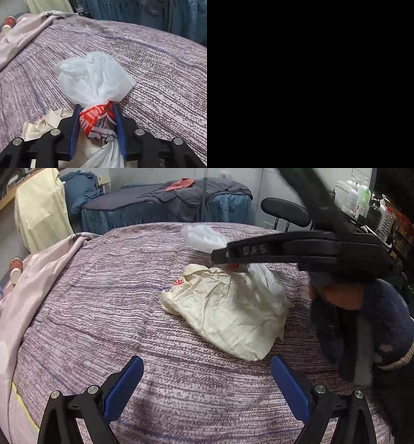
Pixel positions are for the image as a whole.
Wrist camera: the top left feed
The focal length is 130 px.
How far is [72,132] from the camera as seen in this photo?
0.264 feet

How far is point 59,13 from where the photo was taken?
0.465 meters

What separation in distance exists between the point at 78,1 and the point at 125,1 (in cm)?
143.8

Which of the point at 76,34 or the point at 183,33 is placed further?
the point at 183,33

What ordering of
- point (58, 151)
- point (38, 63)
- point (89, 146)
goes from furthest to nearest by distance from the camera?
1. point (38, 63)
2. point (89, 146)
3. point (58, 151)

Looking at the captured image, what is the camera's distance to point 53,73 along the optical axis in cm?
21.3

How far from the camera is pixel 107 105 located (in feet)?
0.354

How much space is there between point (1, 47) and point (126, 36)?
0.408 meters

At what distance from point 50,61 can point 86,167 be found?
0.215 m

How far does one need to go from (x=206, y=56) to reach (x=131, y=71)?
0.114 meters

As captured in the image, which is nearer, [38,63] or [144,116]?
[144,116]

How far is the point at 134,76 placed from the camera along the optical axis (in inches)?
6.01

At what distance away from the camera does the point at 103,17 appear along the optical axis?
1019 millimetres

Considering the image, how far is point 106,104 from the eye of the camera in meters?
0.107

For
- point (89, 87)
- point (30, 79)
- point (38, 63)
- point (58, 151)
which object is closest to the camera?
point (58, 151)

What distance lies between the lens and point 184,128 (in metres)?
0.099

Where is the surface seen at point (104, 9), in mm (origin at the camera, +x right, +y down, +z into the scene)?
(15, -599, 922)

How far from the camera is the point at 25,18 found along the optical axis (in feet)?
1.992

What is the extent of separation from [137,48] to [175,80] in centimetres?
7.5

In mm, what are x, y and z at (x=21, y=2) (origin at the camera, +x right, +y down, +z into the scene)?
(-1170, -1162, 1294)

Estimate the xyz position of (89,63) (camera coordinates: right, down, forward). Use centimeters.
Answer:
(-1.4, -2.1, 12.9)

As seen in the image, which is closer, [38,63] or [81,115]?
[81,115]

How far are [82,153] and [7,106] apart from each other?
0.202 metres
